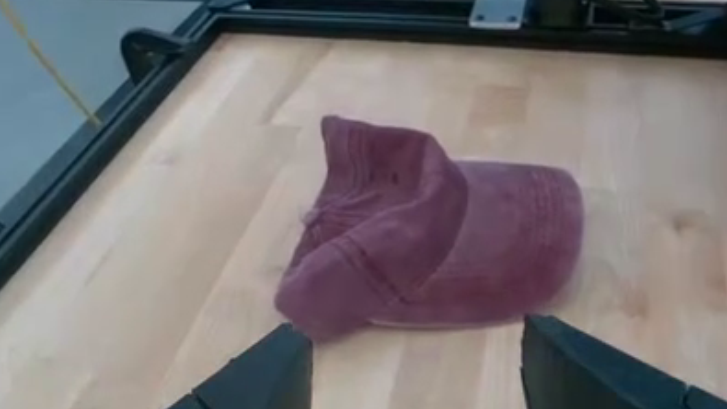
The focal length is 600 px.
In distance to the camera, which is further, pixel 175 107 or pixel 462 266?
pixel 175 107

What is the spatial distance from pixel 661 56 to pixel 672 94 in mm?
62

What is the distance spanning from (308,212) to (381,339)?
122mm

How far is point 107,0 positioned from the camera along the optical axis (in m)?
2.964

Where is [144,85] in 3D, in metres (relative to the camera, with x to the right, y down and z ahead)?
(-0.215, -0.116, 0.586)

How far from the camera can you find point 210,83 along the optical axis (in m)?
0.606

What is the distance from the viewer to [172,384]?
1.178 ft

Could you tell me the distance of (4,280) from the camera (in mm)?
430

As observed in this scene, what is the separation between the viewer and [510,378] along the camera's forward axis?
341 millimetres

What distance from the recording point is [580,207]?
0.380m

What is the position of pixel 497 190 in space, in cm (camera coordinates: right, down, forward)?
(8.6, -0.9, 38.7)

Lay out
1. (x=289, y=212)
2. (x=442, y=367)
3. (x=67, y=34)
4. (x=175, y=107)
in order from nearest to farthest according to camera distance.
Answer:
(x=442, y=367) < (x=289, y=212) < (x=175, y=107) < (x=67, y=34)

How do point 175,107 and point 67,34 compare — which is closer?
point 175,107

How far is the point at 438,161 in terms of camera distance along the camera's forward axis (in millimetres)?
388

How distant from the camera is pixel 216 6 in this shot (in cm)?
68.4

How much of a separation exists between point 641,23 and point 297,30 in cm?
34.7

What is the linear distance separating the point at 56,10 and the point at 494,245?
10.405ft

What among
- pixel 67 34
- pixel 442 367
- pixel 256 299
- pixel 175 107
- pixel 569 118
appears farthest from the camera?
pixel 67 34

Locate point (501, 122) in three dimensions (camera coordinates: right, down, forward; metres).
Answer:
(0.118, -0.070, 0.516)

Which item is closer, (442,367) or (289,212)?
(442,367)

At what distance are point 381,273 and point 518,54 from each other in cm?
33.1

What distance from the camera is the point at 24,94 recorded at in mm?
2379

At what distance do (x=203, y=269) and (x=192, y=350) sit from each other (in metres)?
0.067
